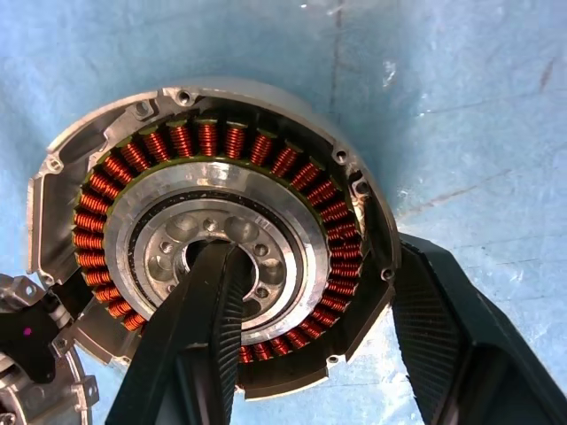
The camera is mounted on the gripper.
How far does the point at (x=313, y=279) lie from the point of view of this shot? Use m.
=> 0.094 meters
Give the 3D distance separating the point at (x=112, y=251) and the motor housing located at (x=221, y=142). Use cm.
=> 4.3 centimeters
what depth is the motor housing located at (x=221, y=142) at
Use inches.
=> 3.2 inches
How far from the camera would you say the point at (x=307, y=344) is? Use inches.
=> 4.3 inches
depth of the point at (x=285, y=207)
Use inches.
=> 3.4 inches
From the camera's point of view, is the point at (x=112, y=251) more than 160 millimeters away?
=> Nope
